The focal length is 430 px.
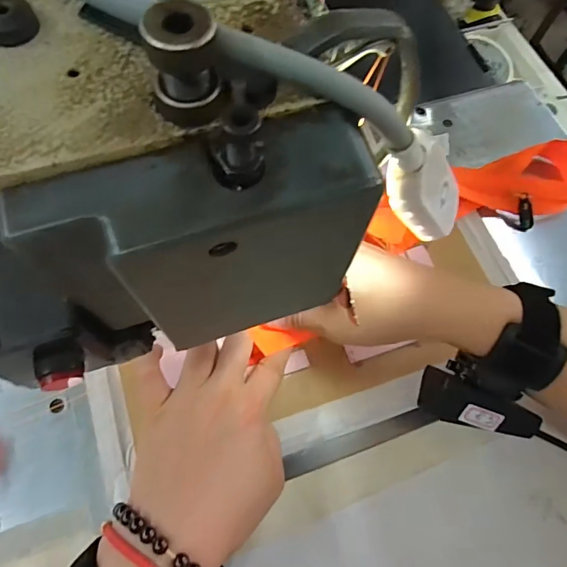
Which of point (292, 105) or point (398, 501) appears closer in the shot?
point (292, 105)

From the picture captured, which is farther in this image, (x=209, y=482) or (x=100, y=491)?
(x=100, y=491)

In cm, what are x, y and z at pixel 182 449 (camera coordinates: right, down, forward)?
(-5.7, 9.3, 24.5)

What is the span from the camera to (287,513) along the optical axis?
0.973 feet

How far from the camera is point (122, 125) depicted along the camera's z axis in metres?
0.116

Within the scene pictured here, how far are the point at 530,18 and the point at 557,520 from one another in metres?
1.693

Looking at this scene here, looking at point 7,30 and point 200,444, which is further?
point 200,444

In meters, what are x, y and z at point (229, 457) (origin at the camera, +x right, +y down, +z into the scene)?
(-0.031, 0.098, 0.248)

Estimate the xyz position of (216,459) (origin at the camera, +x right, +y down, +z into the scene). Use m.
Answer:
(-0.038, 0.098, 0.245)

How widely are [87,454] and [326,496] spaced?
167mm

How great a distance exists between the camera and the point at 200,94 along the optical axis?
114 mm

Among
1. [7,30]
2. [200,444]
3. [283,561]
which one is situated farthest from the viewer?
[283,561]

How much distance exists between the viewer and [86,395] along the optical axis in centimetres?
31.1

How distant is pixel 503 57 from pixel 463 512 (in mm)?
545

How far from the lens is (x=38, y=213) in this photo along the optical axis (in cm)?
11.1

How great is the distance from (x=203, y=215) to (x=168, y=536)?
0.569ft

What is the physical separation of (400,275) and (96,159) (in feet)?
0.658

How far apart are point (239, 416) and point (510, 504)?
0.210 metres

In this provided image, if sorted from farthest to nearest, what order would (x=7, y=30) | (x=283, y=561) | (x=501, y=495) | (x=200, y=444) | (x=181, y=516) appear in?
(x=501, y=495) > (x=283, y=561) > (x=200, y=444) > (x=181, y=516) > (x=7, y=30)

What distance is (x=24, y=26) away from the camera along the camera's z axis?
123 millimetres

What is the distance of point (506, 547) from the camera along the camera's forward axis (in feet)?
1.006

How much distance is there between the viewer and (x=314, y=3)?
0.163 m

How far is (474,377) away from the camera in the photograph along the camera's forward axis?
0.925 feet
